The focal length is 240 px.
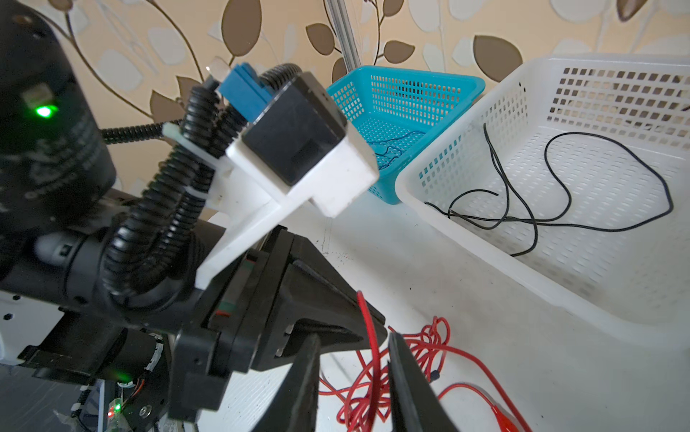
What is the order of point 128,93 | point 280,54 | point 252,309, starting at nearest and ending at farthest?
1. point 252,309
2. point 128,93
3. point 280,54

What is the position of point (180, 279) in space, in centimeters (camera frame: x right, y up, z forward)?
(-7.8, -3.0, 10.9)

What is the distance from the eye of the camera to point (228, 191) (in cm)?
10.7

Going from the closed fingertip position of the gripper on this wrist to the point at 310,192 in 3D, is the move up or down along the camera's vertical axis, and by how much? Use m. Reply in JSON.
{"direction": "up", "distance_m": 0.057}

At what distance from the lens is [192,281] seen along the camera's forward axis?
4.40 inches

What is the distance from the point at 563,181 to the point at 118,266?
472 mm

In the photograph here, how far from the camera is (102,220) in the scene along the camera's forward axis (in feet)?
0.350

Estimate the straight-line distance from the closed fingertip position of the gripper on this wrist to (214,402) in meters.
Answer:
0.064

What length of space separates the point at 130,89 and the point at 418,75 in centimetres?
57.6

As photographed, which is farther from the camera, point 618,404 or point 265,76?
point 618,404

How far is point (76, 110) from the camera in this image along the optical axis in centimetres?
8.1

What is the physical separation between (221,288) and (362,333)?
0.084 meters

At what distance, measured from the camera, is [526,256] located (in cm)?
30.3

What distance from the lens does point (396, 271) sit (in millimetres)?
354

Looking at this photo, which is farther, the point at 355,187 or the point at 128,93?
the point at 128,93

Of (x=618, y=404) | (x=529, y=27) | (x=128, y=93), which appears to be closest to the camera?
(x=618, y=404)

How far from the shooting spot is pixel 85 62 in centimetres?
42.9

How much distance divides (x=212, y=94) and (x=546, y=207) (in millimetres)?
402

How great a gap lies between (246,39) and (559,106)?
2.144 feet

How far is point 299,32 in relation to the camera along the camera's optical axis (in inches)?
25.29

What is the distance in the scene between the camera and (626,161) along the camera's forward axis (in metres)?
0.335

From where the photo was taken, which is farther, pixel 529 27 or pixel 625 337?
pixel 529 27

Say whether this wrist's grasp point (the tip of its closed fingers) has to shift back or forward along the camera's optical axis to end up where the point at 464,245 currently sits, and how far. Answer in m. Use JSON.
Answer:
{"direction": "forward", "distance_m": 0.140}

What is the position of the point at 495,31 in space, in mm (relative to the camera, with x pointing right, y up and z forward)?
(264, 312, 450)

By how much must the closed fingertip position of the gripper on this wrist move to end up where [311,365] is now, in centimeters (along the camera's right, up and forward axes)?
(-1.2, 0.5, -1.9)

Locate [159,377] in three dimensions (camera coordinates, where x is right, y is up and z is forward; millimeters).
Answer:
(-288, -232, 357)

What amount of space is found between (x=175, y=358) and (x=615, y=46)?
0.592 metres
